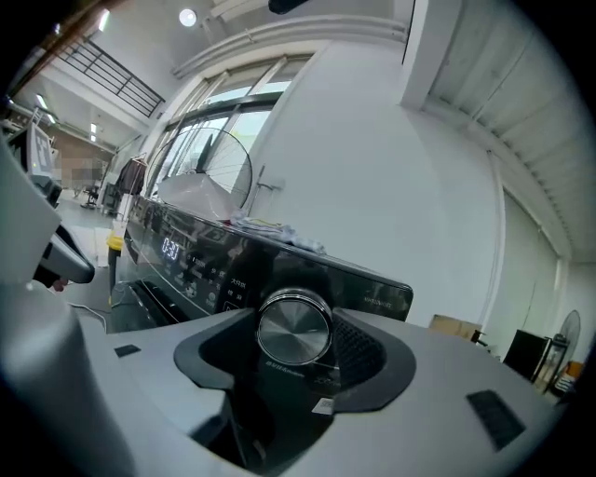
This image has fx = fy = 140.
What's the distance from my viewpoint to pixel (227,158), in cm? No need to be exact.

97 cm.

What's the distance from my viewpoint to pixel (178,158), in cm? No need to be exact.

170 cm.

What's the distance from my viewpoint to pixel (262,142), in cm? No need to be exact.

103 cm.

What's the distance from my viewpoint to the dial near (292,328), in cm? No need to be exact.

11 cm.

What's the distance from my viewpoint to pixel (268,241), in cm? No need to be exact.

14 cm.

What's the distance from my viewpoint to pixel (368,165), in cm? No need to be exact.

84 cm.

